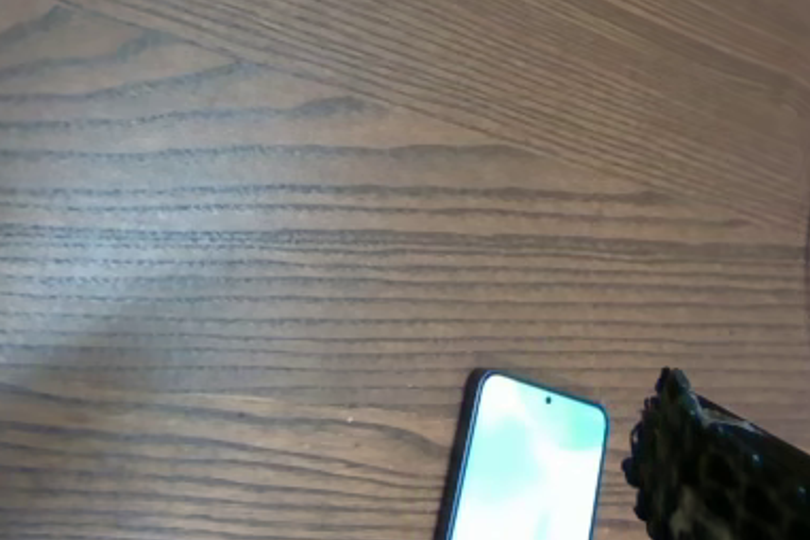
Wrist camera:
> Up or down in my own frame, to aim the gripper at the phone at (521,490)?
You'd move down.
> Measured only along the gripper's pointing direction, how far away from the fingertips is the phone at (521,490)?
Estimated 4.9 in.
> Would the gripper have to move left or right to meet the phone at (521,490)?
I'm going with right.
